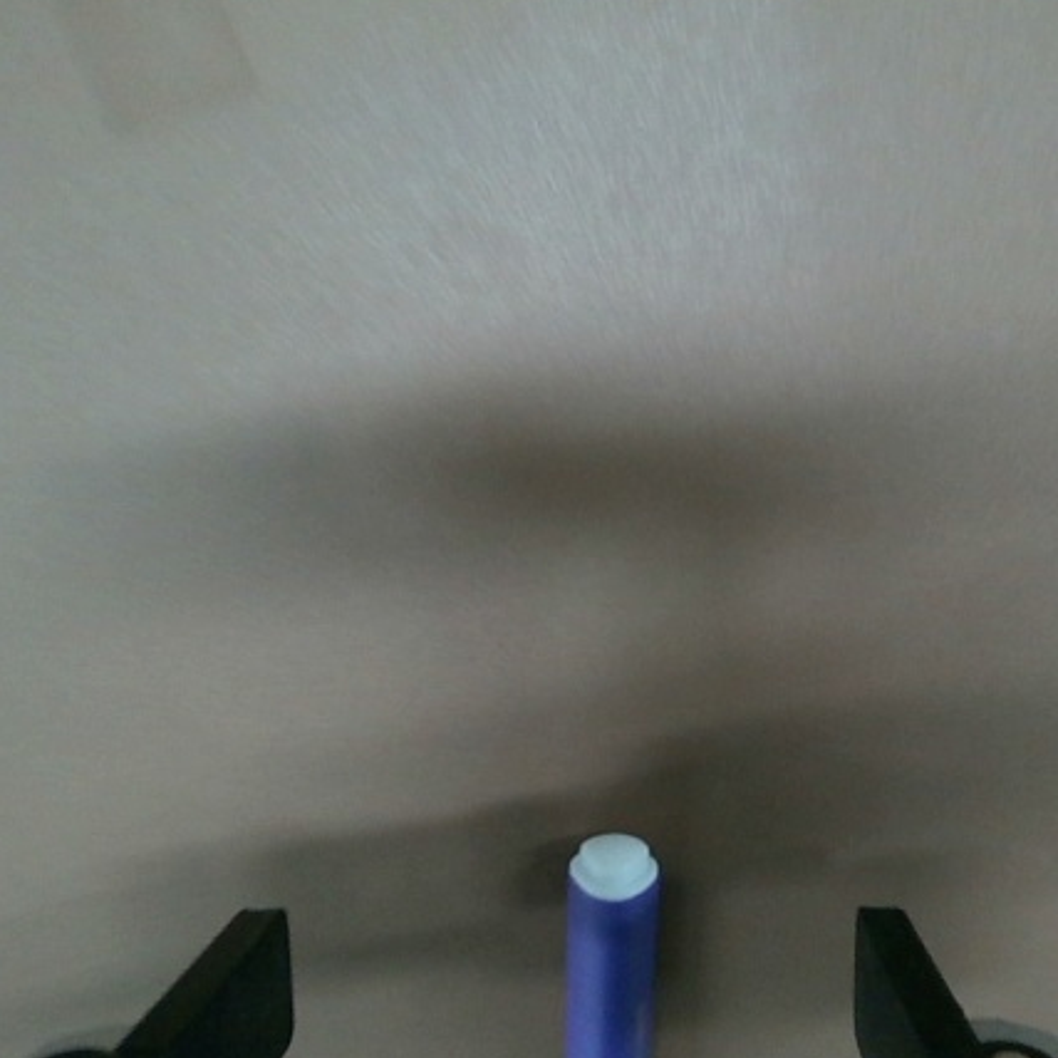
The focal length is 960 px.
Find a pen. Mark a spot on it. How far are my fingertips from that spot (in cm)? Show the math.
Where the fingertips would meet: pixel (574, 931), depth ≈ 16.4 cm
Pen: pixel (610, 1002), depth ≈ 16.6 cm
Forward = object depth − fingertip depth = 16.6 − 16.4 = 0.2 cm
Right of the fingertips ≈ 0.6 cm
Down from the fingertips ≈ 1.3 cm
Distance = √(forward² + right² + down²) = √(0.2² + 0.6² + 1.3²) = 1.4 cm
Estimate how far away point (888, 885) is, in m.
0.177
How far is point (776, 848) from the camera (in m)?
0.174
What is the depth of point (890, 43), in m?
0.141
